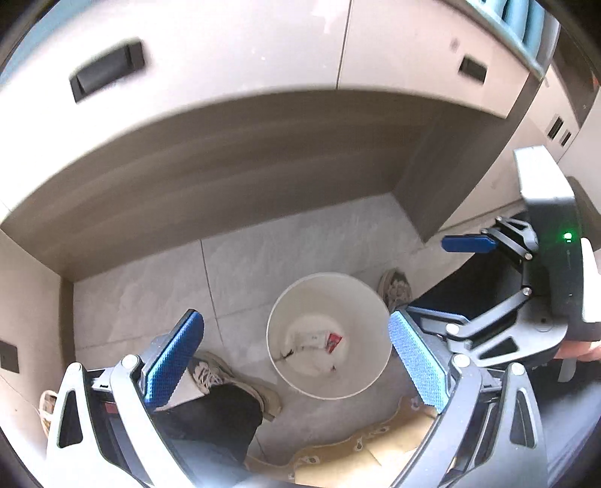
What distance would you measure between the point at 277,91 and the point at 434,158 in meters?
0.671

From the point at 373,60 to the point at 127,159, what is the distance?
50.5cm

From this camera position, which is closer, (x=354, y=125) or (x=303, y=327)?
(x=354, y=125)

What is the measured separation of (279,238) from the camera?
2.575 feet

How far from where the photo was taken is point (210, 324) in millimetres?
637

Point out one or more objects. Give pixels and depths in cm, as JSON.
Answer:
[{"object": "white round bin", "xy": [327, 334], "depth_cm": 62.1}, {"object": "wood-toned desk panel", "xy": [225, 157], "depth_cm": 50.5}]

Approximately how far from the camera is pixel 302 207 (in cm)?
81.5

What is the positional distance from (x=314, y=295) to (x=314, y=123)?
16.20 inches

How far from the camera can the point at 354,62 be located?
17.5 centimetres

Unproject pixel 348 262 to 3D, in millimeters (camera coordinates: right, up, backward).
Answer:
(167, -42, -756)

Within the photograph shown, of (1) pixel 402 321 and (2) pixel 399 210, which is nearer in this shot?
(1) pixel 402 321

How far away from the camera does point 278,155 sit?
1.834 ft

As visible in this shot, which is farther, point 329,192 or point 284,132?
point 329,192

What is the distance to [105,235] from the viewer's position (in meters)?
0.540

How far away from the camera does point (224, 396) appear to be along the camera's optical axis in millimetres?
390

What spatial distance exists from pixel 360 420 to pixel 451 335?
593 millimetres

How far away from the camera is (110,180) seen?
40.2 centimetres

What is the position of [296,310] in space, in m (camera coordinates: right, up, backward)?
(-0.004, -0.153, -0.578)
